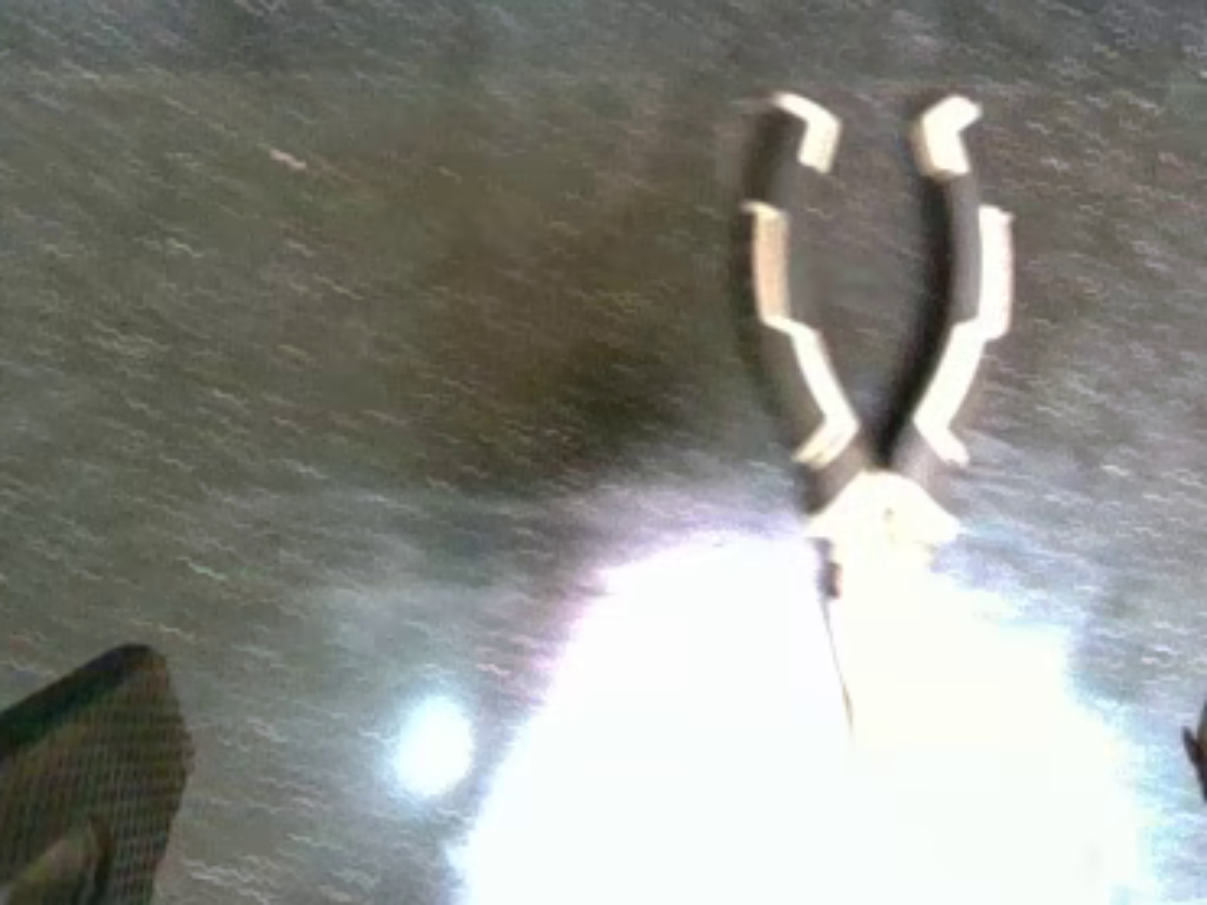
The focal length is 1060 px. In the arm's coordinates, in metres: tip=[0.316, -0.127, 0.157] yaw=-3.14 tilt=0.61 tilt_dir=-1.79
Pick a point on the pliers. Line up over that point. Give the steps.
Pliers: at (886, 525)
Going straight down, the gripper lands at: (610, 555)
Gap right in the picture ≈ 0.063 m
Gap up in the picture ≈ 0.008 m
Picture right, in the arm's axes = (cos(yaw), sin(yaw)) = (cos(-3.14), sin(-3.14)) = (-1.000, -0.002)
Picture up, in the arm's axes = (-sin(yaw), cos(yaw)) = (0.002, -1.000)
Move = gap right · picture right + gap up · picture up = 0.063 · (-1.000, -0.002) + 0.008 · (0.002, -1.000) = (-0.063, -0.008) m
New position = tip + move = (0.316, -0.127) + (-0.063, -0.008) = (0.253, -0.135) m
Distance to move = √((-0.063)² + (-0.008)²) = 0.064 m
Already lined up (within 0.02 m)? 0.064 ≥ 0.02, so no
